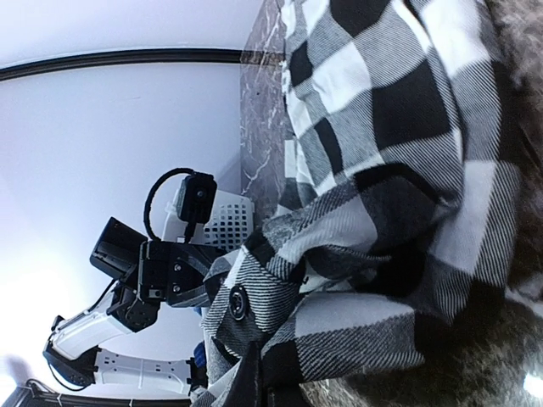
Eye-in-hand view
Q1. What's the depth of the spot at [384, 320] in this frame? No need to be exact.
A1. Around 8 cm.

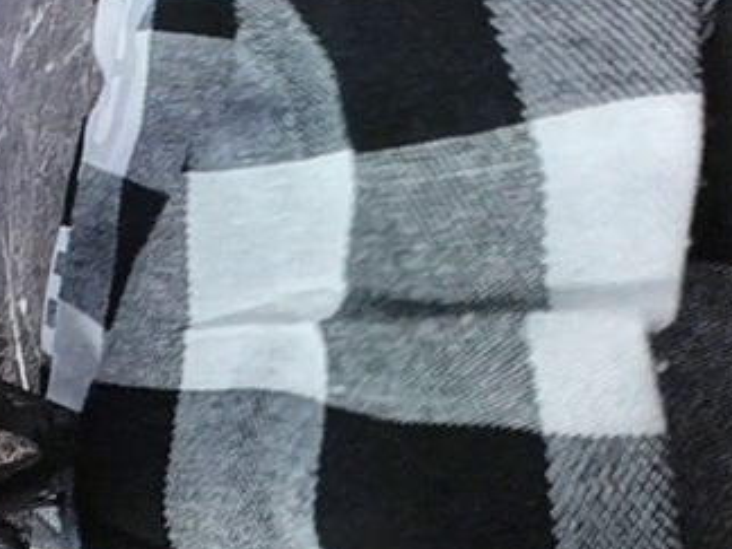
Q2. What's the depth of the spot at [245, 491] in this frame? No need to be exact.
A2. Around 12 cm.

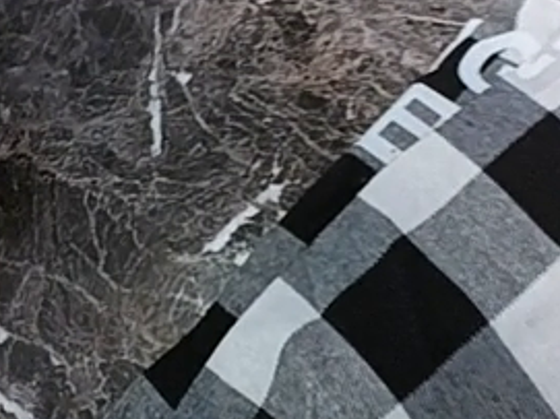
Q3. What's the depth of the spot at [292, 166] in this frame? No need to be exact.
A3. Around 28 cm.

